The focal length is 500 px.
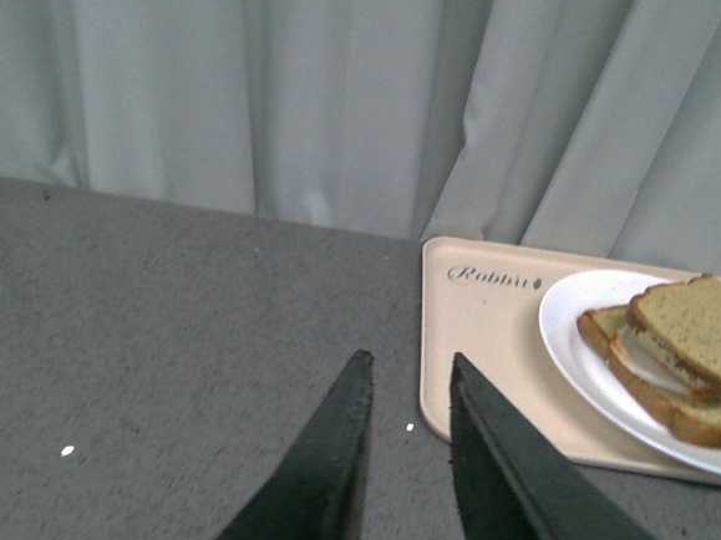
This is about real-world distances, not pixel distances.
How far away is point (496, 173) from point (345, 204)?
0.545 feet

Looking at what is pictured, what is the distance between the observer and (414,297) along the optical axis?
49.1 centimetres

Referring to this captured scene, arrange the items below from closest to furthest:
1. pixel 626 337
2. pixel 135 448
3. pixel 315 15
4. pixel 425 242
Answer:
pixel 135 448 < pixel 626 337 < pixel 315 15 < pixel 425 242

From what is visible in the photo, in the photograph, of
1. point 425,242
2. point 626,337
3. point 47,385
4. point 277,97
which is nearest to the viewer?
point 47,385

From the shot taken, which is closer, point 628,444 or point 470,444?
point 470,444

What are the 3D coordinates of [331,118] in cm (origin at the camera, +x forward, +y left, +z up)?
(50.6, 2.9, 15.3)

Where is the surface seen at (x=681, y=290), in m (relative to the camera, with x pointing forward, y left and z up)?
(0.420, -0.273, -0.018)

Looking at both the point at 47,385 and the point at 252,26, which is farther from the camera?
the point at 252,26

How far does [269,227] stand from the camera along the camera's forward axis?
57.3 centimetres

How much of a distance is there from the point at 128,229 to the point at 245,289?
6.58 inches

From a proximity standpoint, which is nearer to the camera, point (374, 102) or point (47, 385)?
point (47, 385)

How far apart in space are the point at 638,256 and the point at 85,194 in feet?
2.114

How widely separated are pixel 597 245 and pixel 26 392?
1.799ft

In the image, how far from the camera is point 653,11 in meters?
0.395

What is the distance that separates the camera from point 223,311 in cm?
44.6

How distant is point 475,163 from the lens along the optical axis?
48.5 cm

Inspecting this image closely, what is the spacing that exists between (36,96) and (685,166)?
680mm

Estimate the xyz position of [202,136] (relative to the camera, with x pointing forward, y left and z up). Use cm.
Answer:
(53.6, 17.1, 14.4)

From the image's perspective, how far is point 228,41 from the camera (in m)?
0.474

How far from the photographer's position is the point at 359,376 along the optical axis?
0.087 m

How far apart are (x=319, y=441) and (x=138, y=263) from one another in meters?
0.472

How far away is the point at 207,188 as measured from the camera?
1.881 feet

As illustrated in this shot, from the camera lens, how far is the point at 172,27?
0.471 meters
